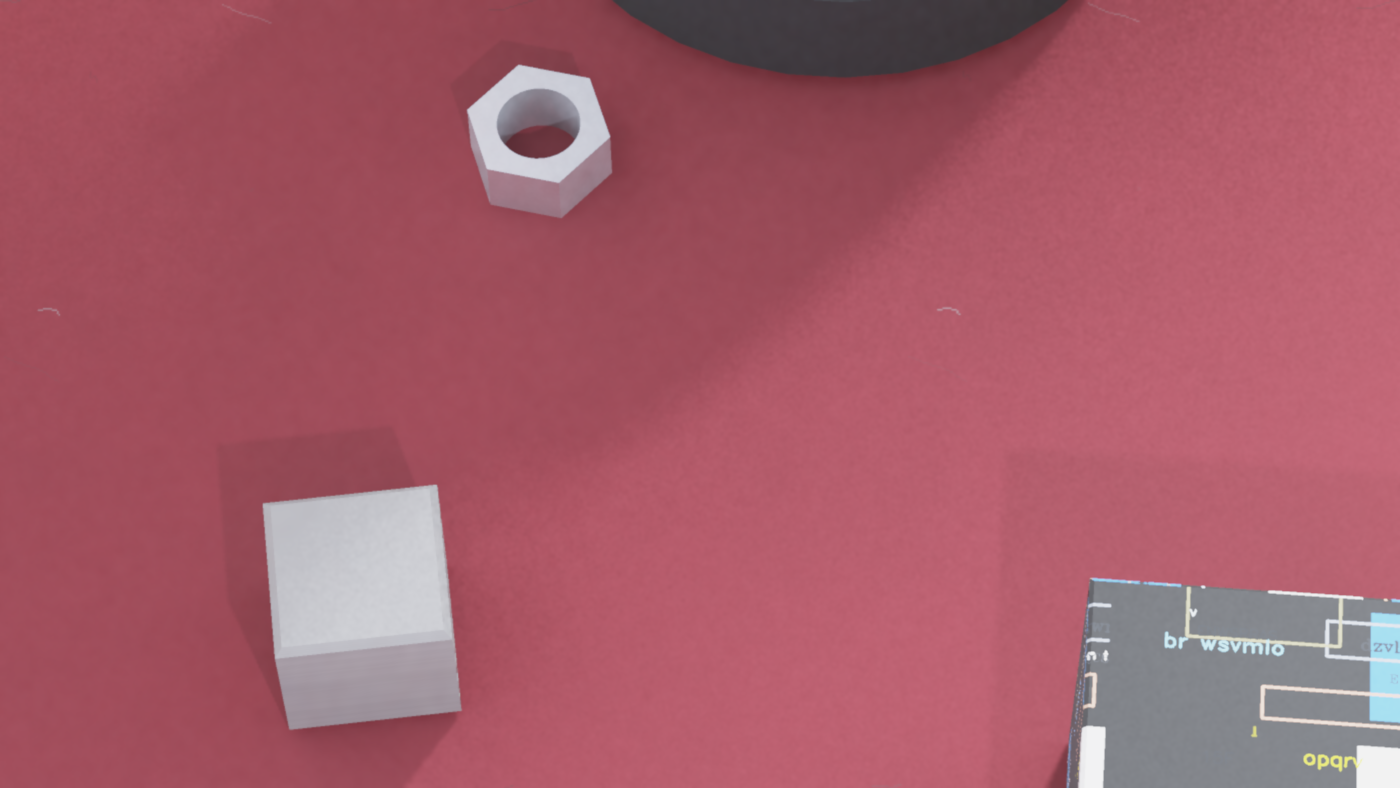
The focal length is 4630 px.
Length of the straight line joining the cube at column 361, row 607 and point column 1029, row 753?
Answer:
13.0 cm
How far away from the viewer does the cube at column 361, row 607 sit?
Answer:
85.5 cm
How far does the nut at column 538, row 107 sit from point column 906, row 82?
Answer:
7.6 cm
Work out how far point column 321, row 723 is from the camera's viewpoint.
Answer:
87.7 cm
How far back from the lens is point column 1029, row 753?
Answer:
87.5 cm
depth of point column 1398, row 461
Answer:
90.5 cm
